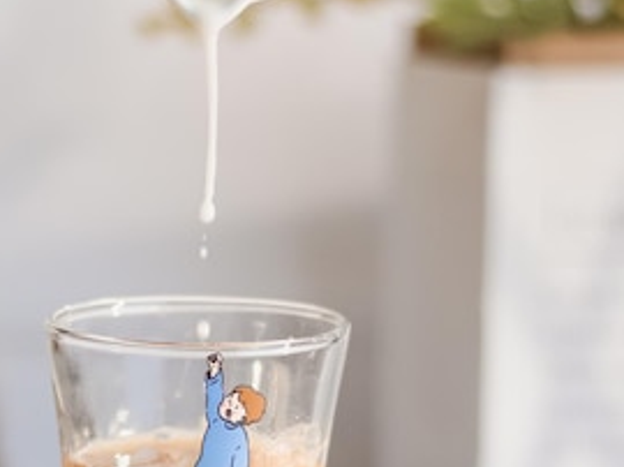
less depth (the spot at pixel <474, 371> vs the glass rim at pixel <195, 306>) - The glass rim at pixel <195, 306>
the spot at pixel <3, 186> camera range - 1.55 m
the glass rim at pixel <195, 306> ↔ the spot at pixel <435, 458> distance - 0.40 m
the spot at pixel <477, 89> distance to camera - 1.35 m
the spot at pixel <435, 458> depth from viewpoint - 1.40 m
